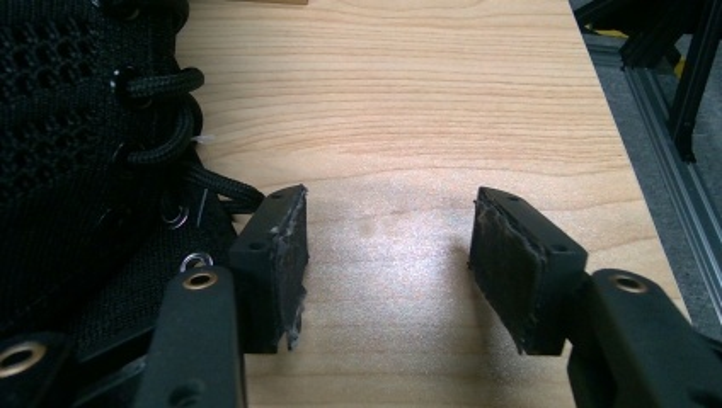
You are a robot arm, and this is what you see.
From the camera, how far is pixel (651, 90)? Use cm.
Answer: around 108.1 centimeters
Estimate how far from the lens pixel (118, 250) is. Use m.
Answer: around 0.094 meters
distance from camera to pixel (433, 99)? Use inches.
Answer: around 5.5 inches
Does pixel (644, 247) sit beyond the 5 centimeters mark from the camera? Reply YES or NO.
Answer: YES
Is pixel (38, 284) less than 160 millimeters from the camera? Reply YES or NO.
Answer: YES
